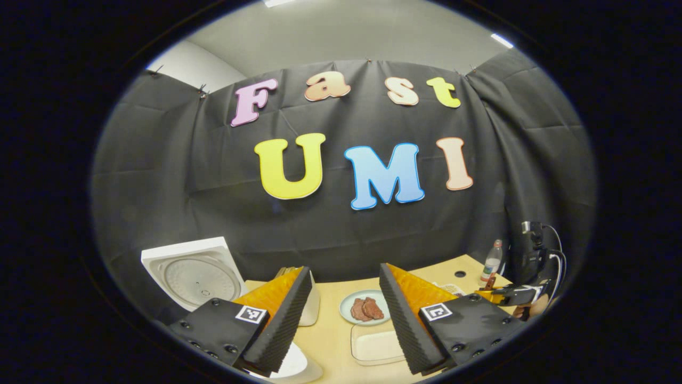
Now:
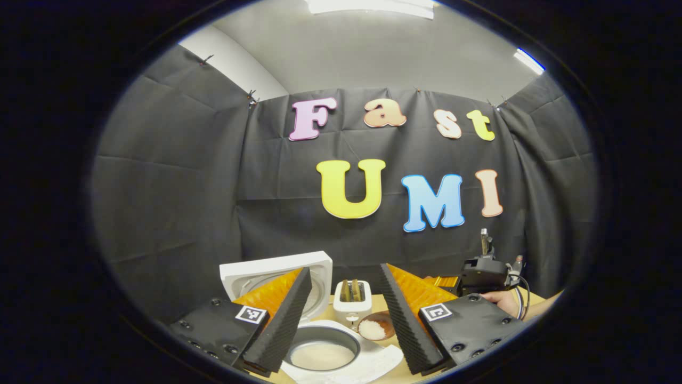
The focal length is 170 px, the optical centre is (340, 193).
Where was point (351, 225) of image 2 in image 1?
[296, 207]
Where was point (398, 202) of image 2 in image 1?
[343, 177]
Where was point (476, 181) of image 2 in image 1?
[437, 150]
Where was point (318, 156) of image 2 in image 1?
[258, 137]
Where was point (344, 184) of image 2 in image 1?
[282, 163]
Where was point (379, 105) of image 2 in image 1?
[322, 79]
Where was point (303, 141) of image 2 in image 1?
[243, 125]
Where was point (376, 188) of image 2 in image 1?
[317, 164]
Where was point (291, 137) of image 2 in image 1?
[232, 123]
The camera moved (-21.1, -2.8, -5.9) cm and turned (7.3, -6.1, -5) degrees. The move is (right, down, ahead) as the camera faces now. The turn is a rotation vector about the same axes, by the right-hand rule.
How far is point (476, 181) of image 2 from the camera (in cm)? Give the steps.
Match in image 1: (437, 150)
Lens distortion: too large to triangulate
Depth ≈ 80.4 cm
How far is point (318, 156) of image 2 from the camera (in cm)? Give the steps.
Match in image 1: (258, 137)
Lens distortion: too large to triangulate
Depth ≈ 94.9 cm
